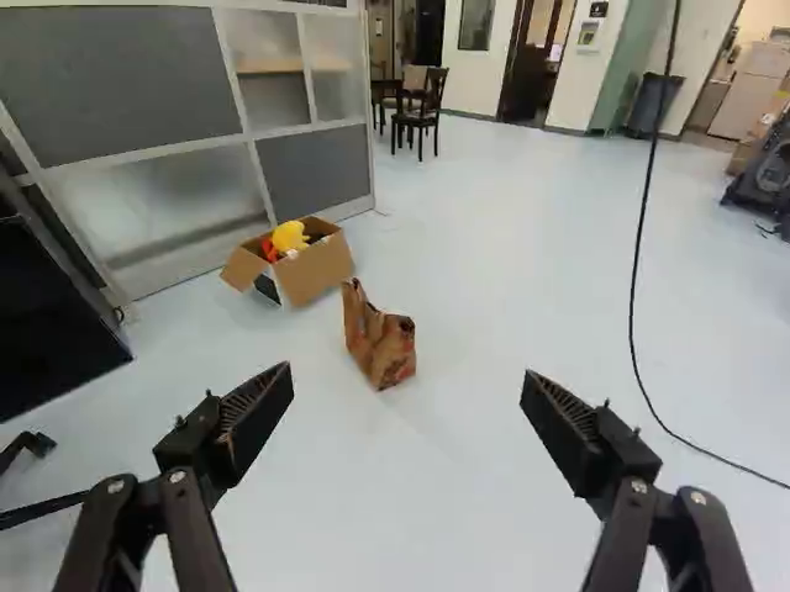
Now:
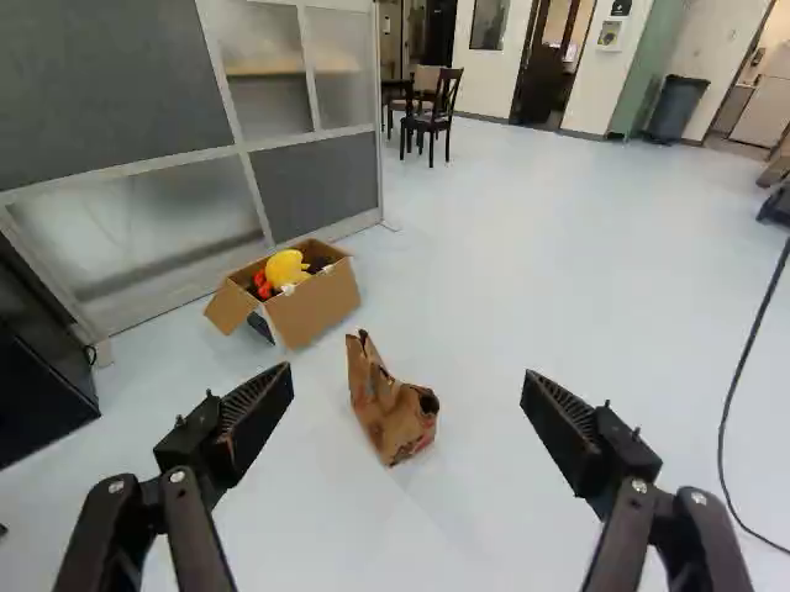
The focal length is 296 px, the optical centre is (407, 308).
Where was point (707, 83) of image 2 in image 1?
[683, 80]
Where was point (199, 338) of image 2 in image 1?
[213, 303]
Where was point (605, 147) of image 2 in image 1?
[587, 142]
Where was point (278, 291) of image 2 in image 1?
[283, 256]
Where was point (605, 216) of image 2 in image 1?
[579, 202]
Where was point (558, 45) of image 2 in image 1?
[542, 45]
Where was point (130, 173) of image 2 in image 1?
[152, 156]
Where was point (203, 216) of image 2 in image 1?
[215, 197]
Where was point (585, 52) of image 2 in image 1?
[566, 52]
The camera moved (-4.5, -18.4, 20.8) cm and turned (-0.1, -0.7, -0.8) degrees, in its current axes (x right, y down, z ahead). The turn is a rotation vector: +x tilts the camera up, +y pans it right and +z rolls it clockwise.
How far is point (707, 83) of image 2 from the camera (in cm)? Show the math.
Match in image 1: (683, 80)
Lens distortion: too large to triangulate
Depth by eye ≈ 396.0 cm
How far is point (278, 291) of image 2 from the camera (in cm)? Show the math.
Match in image 1: (283, 256)
Lens distortion: small
Corrected for the turn = (283, 256) rotated by (0.1, 0.7, 0.8) degrees = (288, 254)
Disparity in y = 254 − 291 = -37 px
Pixels from centre = 254 − 308 = -54 px
Depth = (focal length × move down − pixels from centre × move ahead) ÷ disparity = (296 × (-18.4) − (-54) × 20.8) ÷ (-37) = (-5446.4 − (-1123.2)) ÷ (-37) = -4323.2 ÷ (-37) = 116.8 cm
